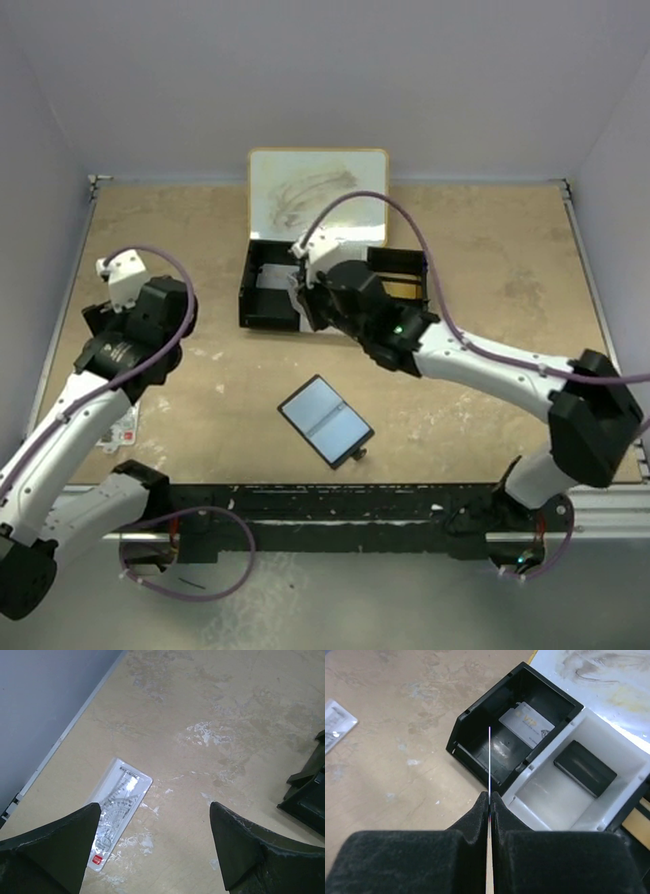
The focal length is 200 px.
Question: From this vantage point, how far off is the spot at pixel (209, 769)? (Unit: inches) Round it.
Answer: 13 inches

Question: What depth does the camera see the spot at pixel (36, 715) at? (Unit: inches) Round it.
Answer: 14 inches

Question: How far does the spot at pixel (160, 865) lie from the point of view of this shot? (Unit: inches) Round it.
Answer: 12 inches

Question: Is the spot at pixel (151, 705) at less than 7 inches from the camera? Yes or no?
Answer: no

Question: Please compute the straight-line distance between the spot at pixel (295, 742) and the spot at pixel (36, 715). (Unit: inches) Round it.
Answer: 18 inches

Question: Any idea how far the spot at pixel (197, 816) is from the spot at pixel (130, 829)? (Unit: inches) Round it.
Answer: 4 inches

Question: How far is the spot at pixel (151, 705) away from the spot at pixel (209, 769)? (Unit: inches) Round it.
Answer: 6 inches

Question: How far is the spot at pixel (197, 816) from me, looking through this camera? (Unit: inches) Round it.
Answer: 13 inches

